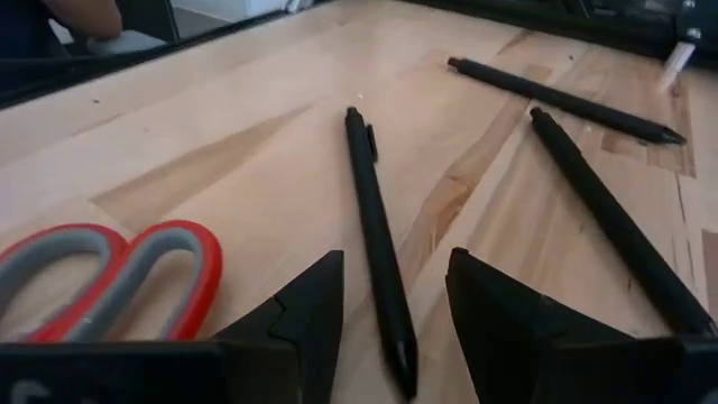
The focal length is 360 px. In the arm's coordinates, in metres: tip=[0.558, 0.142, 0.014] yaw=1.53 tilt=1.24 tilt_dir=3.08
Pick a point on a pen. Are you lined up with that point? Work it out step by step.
Pen: at (656, 134)
Going straight down, the gripper lands at: (396, 287)
Error right in the picture ≈ 0.150 m
Error up in the picture ≈ 0.104 m
Picture right, in the arm's axes = (cos(yaw), sin(yaw)) = (cos(1.53), sin(1.53)) = (0.041, 0.999)
Picture up, in the arm's axes = (-sin(yaw), cos(yaw)) = (-0.999, 0.041)
Move = error right × picture right + error up × picture up = 0.150 × (0.041, 0.999) + 0.104 × (-0.999, 0.041) = (-0.098, 0.154) m
Target = tip + move = (0.558, 0.142) + (-0.098, 0.154) = (0.460, 0.296) m
Length of the move = √((-0.098)² + 0.154²) = 0.183 m
Lined up (within 0.02 m)? 0.183 ≥ 0.02, so no
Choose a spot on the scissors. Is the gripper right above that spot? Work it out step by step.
Scissors: at (79, 323)
Going straight down, the gripper lands at: (396, 287)
Error right in the picture ≈ -0.084 m
Error up in the picture ≈ -0.021 m
Picture right, in the arm's axes = (cos(yaw), sin(yaw)) = (cos(1.53), sin(1.53)) = (0.041, 0.999)
Picture up, in the arm's axes = (-sin(yaw), cos(yaw)) = (-0.999, 0.041)
Move = error right × picture right + error up × picture up = -0.084 × (0.041, 0.999) + (-0.021) × (-0.999, 0.041) = (0.018, -0.085) m
Target = tip + move = (0.558, 0.142) + (0.018, -0.085) = (0.576, 0.057) m
Length of the move = √(0.018² + (-0.085)²) = 0.087 m
Lined up (within 0.02 m)? 0.087 ≥ 0.02, so no
